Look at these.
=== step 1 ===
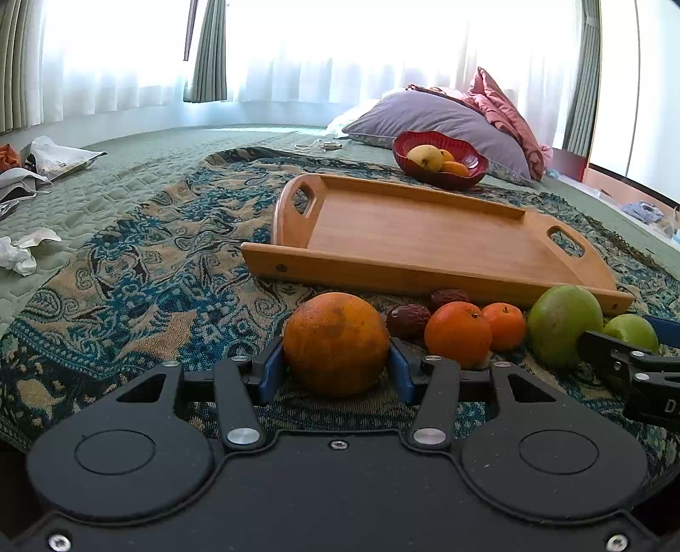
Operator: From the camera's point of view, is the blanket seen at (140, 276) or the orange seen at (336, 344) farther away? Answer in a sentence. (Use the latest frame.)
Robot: The blanket lies farther out.
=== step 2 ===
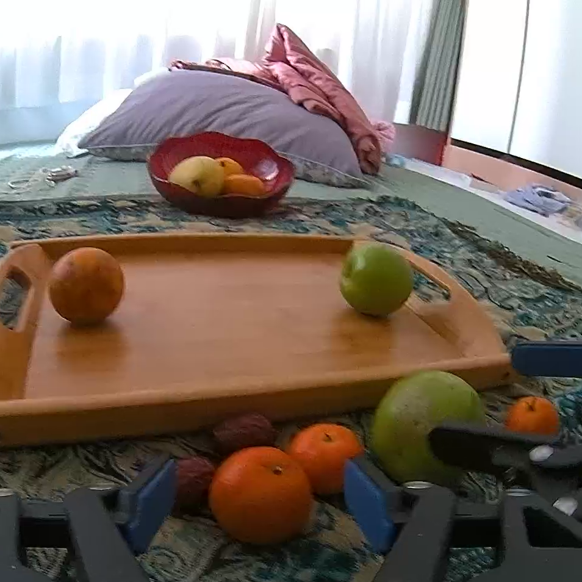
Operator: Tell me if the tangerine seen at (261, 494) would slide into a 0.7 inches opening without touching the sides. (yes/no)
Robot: no
